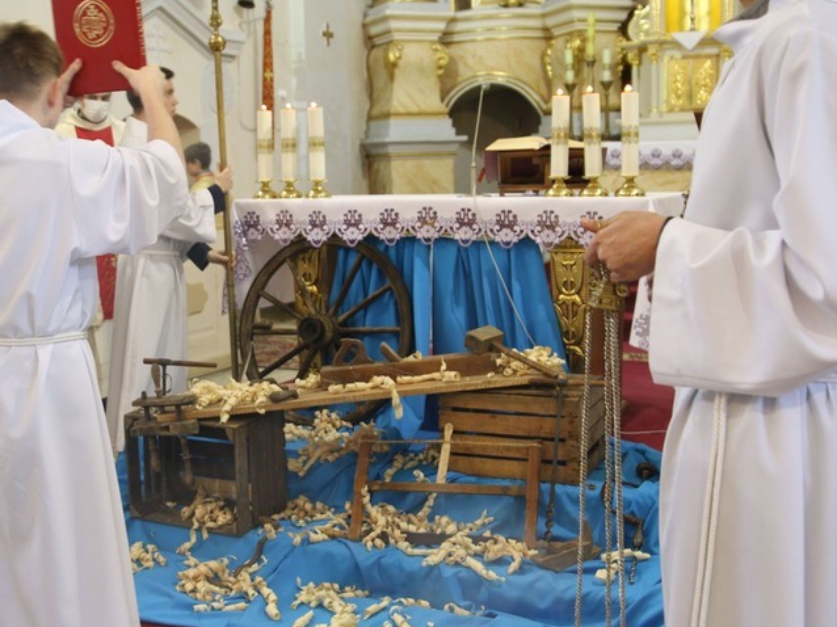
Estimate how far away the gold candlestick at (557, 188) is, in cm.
453.5
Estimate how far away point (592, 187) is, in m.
4.43
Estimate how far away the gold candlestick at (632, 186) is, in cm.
443.4
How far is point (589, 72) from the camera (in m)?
8.63
